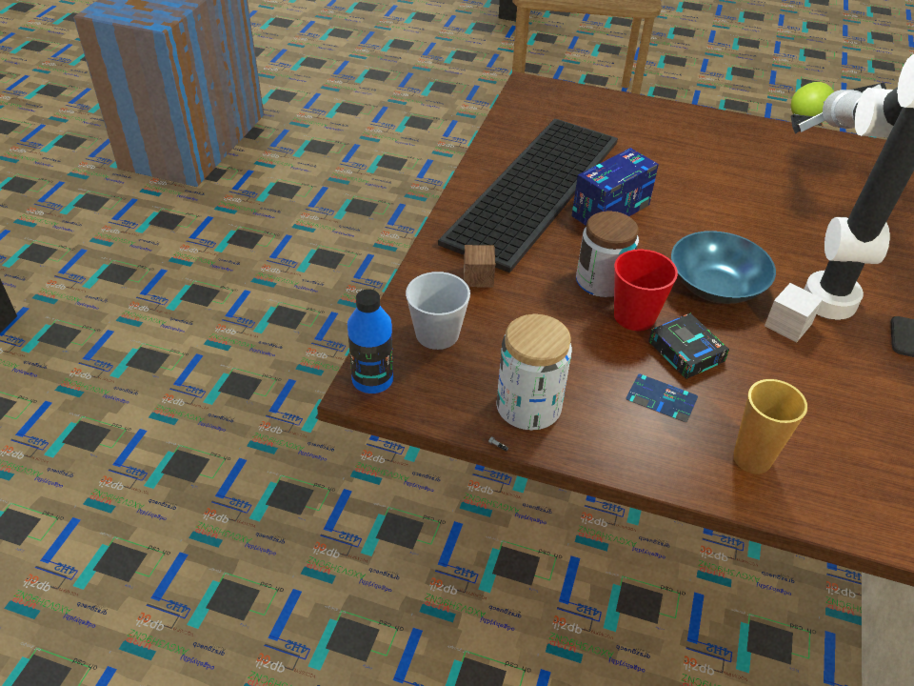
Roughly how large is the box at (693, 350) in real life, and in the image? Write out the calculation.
True span ≈ 8.8 cm
Edge pixels: (666, 323), (710, 367)
Apparent span = √((710 - 666)² + (367 - 323)²) = 62 px
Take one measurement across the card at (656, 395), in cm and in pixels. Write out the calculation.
True span ≈ 8.4 cm
Edge pixels: (633, 386), (692, 409)
Apparent span = √((692 - 633)² + (409 - 386)²) = 63 px
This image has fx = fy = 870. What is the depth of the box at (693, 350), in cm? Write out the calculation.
Distance = focal length · true span / apparent span = 870 · 8.8 / 62 = 123.5 cm
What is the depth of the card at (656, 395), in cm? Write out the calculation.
Distance = focal length · true span / apparent span = 870 · 8.4 / 63 = 116.0 cm
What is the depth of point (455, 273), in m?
1.357
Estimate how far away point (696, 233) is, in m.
1.371
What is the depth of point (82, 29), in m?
2.375
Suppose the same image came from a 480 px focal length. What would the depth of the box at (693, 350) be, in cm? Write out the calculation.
Distance = focal length · true span / apparent span = 480 · 8.8 / 62 = 68.1 cm
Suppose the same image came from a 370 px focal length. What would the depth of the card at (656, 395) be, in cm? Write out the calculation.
Distance = focal length · true span / apparent span = 370 · 8.4 / 63 = 49.3 cm
